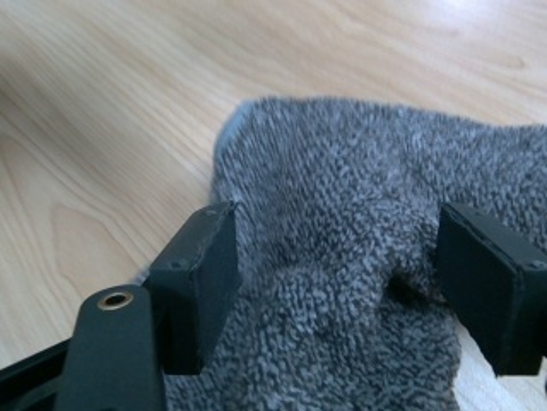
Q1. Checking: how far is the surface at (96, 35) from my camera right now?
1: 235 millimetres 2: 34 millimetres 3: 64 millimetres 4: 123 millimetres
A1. 1: 235 millimetres

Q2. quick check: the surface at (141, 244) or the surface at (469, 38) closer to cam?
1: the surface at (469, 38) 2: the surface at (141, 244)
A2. 2: the surface at (141, 244)

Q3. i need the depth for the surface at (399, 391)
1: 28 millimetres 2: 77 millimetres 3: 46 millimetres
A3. 2: 77 millimetres

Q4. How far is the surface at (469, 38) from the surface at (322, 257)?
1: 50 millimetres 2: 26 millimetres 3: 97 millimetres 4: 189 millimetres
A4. 4: 189 millimetres

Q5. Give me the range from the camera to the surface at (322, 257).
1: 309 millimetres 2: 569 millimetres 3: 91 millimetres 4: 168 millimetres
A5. 3: 91 millimetres

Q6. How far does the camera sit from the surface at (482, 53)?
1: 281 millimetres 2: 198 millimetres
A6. 2: 198 millimetres

